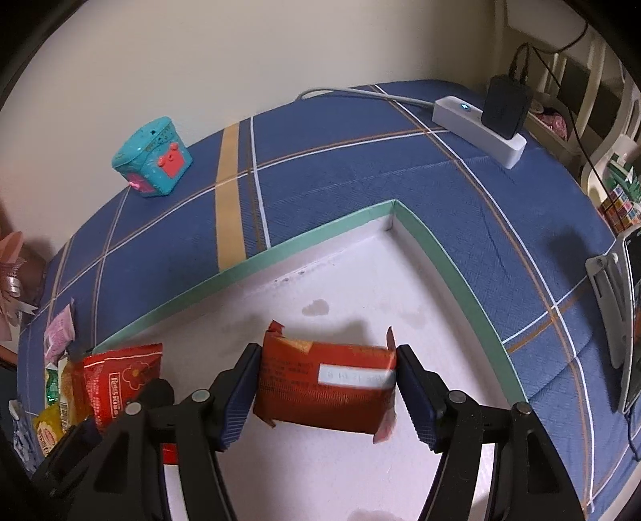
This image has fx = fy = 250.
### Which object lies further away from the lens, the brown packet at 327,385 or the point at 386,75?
The point at 386,75.

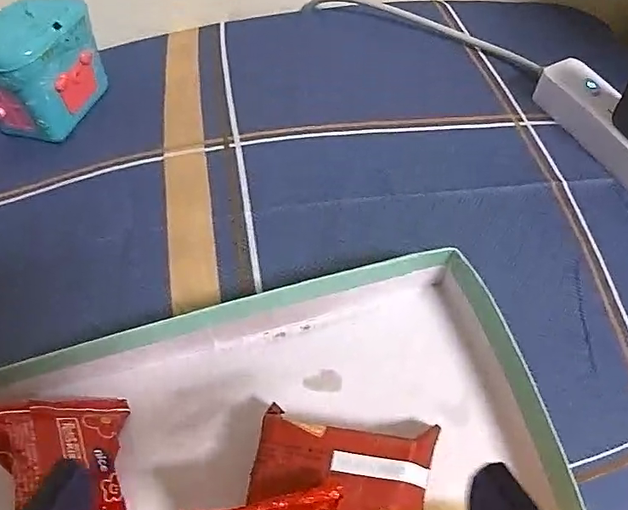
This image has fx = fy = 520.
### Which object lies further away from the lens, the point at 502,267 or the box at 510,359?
The point at 502,267.

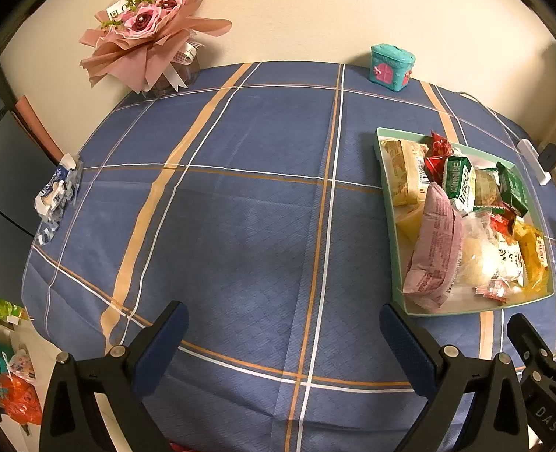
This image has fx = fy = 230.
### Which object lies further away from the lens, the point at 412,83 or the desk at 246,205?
The point at 412,83.

